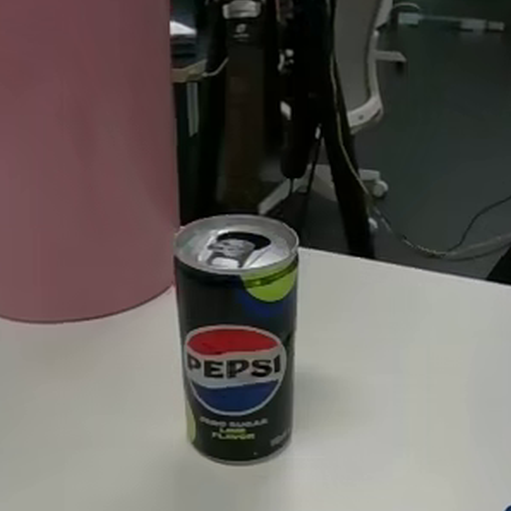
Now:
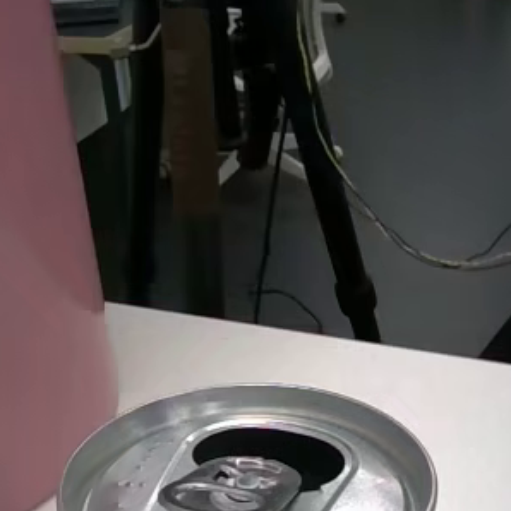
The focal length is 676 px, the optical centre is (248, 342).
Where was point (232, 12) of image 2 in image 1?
[285, 53]
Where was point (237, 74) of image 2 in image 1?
[285, 102]
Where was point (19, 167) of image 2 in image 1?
[151, 113]
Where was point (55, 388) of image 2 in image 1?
[152, 237]
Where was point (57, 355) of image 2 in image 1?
[155, 218]
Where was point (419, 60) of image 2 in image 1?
[471, 110]
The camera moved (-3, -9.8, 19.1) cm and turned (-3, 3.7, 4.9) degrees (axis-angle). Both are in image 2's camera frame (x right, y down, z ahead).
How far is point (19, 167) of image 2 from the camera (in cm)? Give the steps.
Same point in image 1: (151, 113)
Lens distortion: small
Corrected for the turn = (151, 113) rotated by (3, -3.7, -4.9) degrees = (82, 81)
Shift in y = 81 - 167 = -86 px
Pixels from centre = 81 - 342 = -261 px
Depth = (focal length × move down - pixels from centre × move ahead) / shift = (676 × (-9.8) - (-261) × 19.1) / (-86) = (-6624.8 - (-4985.1)) / (-86) = -1639.7 / (-86) = 19.1 cm
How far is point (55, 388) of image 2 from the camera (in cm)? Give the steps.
Same point in image 1: (152, 237)
Lens distortion: small
Corrected for the turn = (152, 237) rotated by (3, -3.7, -4.9) degrees = (96, 210)
Shift in y = 210 - 388 = -178 px
Pixels from centre = 210 - 342 = -132 px
Depth = (focal length × move down - pixels from centre × move ahead) / shift = (676 × (-9.8) - (-132) × 19.1) / (-178) = (-6624.8 - (-2521.2)) / (-178) = -4103.6 / (-178) = 23.1 cm
